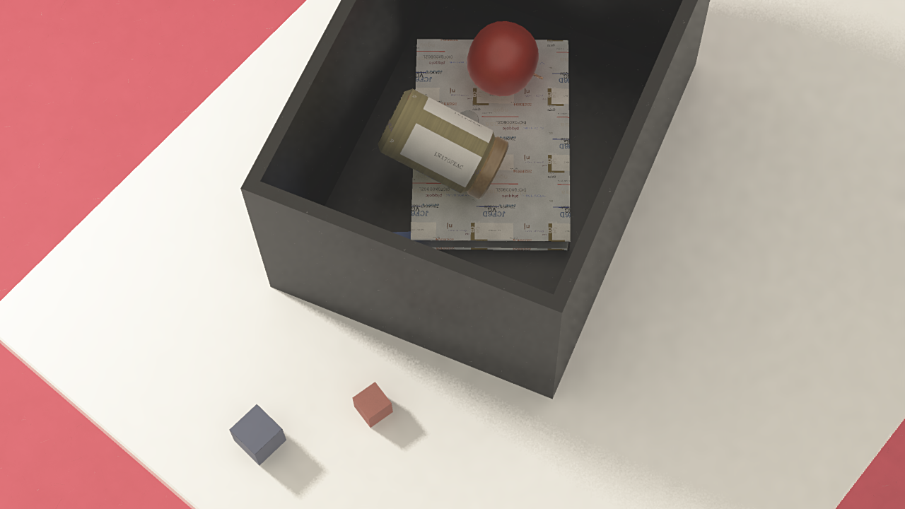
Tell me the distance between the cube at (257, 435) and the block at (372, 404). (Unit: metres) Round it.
0.1 m
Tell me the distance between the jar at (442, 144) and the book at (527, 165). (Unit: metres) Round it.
0.1 m
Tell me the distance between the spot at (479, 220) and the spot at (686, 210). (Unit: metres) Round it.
0.2 m
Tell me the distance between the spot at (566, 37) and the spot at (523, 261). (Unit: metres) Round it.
0.3 m
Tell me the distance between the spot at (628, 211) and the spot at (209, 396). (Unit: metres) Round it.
0.4 m
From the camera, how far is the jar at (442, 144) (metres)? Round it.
1.6 m
